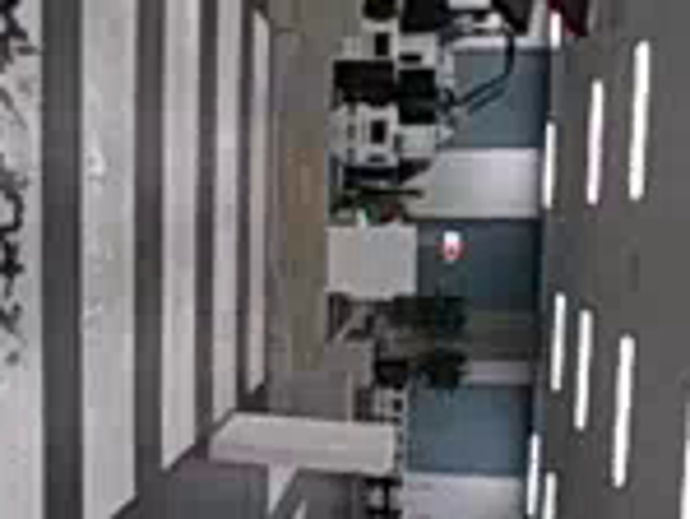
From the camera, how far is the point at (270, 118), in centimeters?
Close to 649.5 centimeters.
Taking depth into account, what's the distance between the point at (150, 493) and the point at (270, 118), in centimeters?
My estimate is 318.0 centimeters.
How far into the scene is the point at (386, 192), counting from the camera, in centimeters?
I'd estimate 1060.6 centimeters.
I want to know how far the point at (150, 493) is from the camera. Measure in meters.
I'd estimate 3.914 meters.
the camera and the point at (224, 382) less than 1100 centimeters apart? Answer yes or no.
yes
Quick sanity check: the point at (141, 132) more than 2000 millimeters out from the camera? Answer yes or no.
yes
